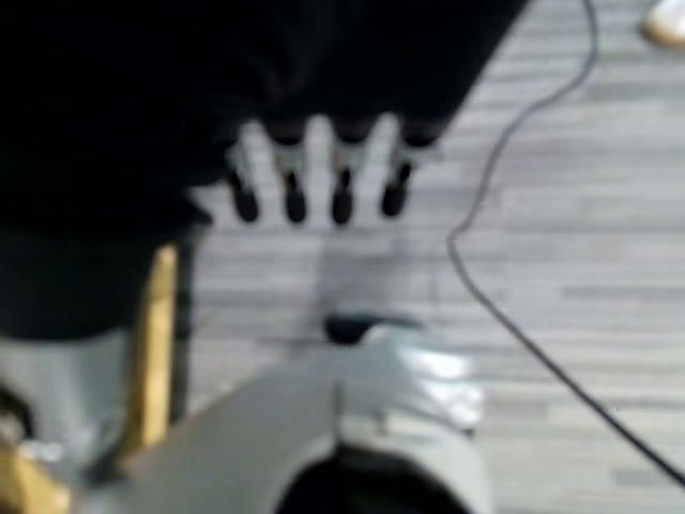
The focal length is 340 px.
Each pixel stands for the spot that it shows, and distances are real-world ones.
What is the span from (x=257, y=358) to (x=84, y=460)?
1.381ft

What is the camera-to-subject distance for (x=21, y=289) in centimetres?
12.0

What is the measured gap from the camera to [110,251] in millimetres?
117

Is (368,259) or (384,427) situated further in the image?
(368,259)

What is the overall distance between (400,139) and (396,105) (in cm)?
2.2

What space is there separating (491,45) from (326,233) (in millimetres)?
560

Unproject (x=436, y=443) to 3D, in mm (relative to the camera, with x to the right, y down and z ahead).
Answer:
(49, 76, 151)

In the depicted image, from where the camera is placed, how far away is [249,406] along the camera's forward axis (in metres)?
0.178

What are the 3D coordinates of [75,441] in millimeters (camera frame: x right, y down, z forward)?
(-148, 100, 200)

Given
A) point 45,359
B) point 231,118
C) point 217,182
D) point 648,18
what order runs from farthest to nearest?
point 648,18
point 45,359
point 217,182
point 231,118

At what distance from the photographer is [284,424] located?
0.528 feet

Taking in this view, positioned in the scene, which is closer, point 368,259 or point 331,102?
point 331,102

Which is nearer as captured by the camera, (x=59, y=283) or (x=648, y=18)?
(x=59, y=283)

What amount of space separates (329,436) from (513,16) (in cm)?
15.4

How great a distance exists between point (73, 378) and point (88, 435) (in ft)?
0.178

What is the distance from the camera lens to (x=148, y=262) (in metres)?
0.133

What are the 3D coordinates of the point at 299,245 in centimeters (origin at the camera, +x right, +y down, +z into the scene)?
(-5.2, -5.3, 64.1)

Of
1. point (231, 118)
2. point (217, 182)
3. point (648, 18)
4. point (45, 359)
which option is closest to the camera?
point (231, 118)

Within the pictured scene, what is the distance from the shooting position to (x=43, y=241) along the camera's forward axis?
105 millimetres

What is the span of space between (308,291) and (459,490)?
490mm

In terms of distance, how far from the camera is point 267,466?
14.4 centimetres

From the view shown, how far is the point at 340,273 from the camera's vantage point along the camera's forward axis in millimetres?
618

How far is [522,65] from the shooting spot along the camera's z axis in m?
0.584
